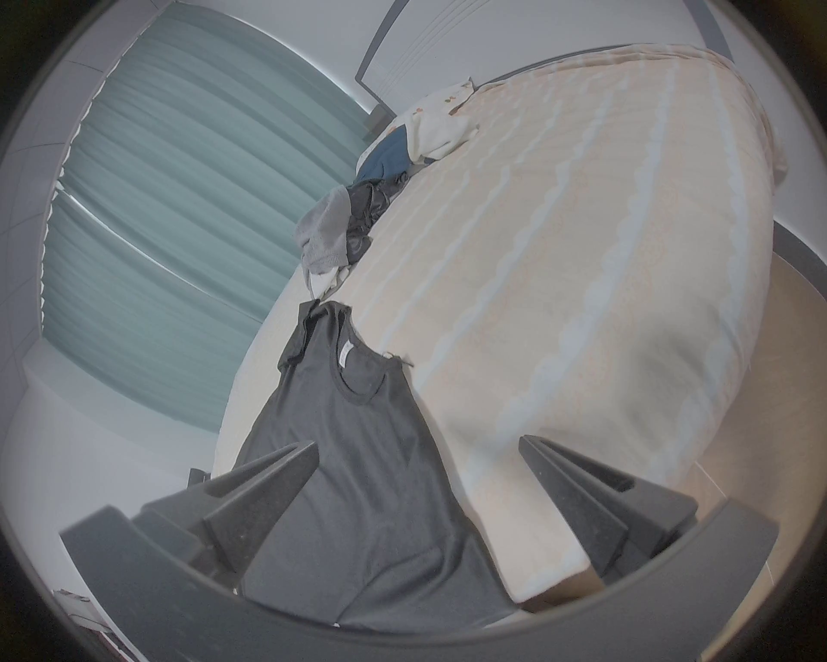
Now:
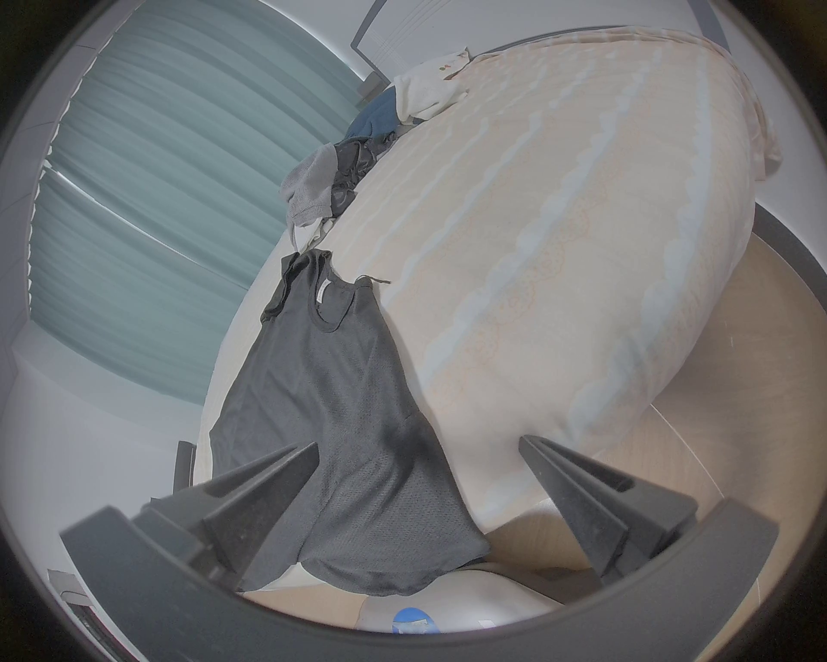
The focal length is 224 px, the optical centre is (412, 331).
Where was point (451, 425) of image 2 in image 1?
[496, 529]
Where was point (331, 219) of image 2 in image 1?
[347, 267]
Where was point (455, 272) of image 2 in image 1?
[496, 367]
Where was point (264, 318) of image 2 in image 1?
[282, 365]
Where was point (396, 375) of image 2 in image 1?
[438, 477]
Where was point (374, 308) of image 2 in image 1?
[408, 395]
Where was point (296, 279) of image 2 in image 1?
[315, 329]
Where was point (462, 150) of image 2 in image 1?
[485, 203]
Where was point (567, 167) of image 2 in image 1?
[609, 242]
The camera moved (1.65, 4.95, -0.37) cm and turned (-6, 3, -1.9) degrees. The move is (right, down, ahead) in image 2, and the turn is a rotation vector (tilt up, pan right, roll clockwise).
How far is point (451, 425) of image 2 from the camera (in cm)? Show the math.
Same point in image 1: (496, 529)
Lens distortion: too large to triangulate
Depth ≈ 10.8 cm
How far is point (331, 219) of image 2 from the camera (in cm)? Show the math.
Same point in image 1: (347, 267)
Lens distortion: too large to triangulate
Depth ≈ 40.3 cm
